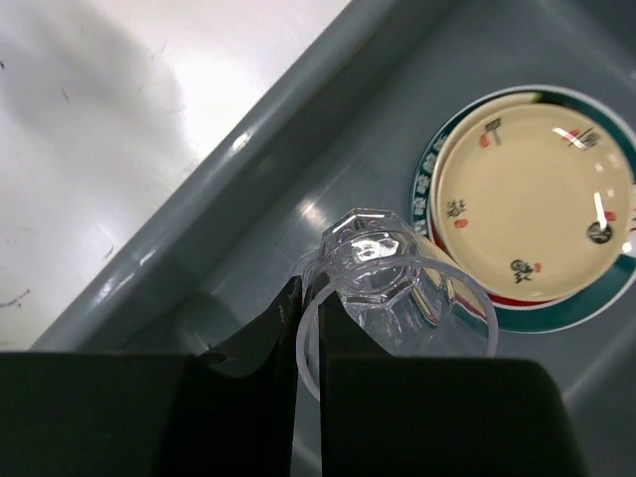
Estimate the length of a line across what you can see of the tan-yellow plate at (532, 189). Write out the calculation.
Physical size ≈ 15.3 cm
Edges: (529, 299), (535, 103)
Size in the image = √((535 − 529)² + (299 − 103)²) = 196 px
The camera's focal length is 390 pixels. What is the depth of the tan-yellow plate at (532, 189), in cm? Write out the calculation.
Distance from the camera = focal length × physical size ÷ size in the image = 390 × 15.3 ÷ 196 = 30.4 cm
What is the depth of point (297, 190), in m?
0.337
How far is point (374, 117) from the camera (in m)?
0.337
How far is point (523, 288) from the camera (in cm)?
30.9
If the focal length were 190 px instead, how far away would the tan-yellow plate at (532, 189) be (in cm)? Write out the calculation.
Distance from the camera = focal length × physical size ÷ size in the image = 190 × 15.3 ÷ 196 = 14.8 cm
